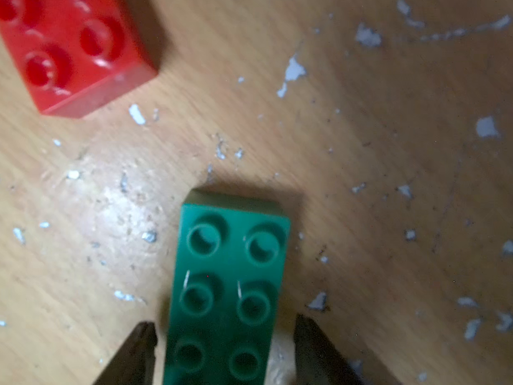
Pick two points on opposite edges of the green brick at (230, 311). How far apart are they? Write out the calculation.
Actual size ≈ 3.1 cm
Edges: (170, 303), (276, 318)
Size in pixels = √((276 - 170)² + (318 - 303)²) = 107 px
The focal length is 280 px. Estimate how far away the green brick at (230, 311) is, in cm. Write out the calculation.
Distance = focal length · actual size / size in pixels = 280 · 3.1 / 107 = 8.1 cm
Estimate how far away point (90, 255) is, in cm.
10.3
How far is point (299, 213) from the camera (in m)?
0.099
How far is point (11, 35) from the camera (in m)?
0.074
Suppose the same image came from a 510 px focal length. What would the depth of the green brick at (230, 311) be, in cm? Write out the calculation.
Distance = focal length · actual size / size in pixels = 510 · 3.1 / 107 = 14.8 cm
